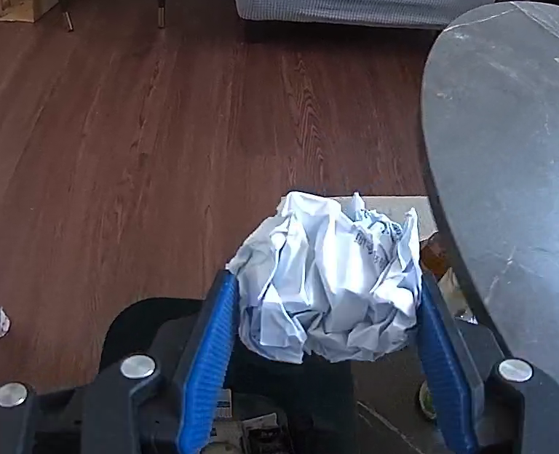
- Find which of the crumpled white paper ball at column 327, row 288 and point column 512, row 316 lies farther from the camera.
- point column 512, row 316
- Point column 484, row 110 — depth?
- 225 mm
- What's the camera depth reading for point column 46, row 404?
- 77 mm
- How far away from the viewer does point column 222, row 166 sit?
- 874 mm
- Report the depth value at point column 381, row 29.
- 1224 mm
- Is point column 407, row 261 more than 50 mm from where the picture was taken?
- yes
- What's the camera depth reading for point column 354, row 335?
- 113 mm
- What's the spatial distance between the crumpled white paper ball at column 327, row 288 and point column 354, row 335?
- 14 mm
